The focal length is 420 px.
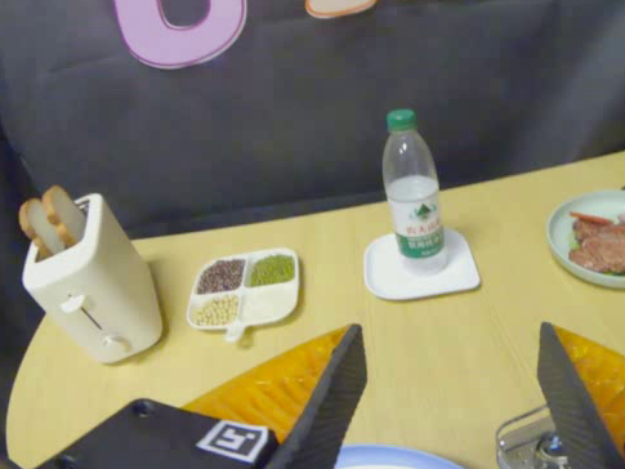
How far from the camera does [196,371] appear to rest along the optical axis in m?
0.48

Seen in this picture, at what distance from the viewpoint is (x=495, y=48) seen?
58.4 centimetres

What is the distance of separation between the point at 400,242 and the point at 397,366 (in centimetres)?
17.5

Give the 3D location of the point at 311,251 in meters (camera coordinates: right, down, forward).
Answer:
(-0.003, 0.029, 0.633)

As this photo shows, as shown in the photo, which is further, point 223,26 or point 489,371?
point 223,26

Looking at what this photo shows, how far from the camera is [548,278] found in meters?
0.45

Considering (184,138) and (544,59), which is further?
(184,138)

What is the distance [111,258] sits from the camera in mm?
490

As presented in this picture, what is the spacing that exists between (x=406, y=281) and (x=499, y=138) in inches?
14.68

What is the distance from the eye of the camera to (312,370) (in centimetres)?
12.0

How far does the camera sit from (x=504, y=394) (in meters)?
0.34

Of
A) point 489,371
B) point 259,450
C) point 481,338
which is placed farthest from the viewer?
point 481,338

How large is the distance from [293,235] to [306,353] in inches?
21.90

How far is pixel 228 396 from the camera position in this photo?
0.11m

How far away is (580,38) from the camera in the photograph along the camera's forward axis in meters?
0.55

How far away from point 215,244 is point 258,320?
0.821 feet

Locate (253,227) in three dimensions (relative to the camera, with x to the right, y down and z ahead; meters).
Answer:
(-0.105, -0.011, 0.739)

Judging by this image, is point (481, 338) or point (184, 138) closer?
point (481, 338)

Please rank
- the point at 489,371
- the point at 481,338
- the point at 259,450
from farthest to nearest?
the point at 481,338
the point at 489,371
the point at 259,450

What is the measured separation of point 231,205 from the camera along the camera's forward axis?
0.82m

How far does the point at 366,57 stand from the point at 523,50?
0.890 feet

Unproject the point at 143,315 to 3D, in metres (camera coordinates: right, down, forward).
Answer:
(-0.225, 0.122, 0.509)

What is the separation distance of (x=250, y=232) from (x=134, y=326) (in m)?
0.30
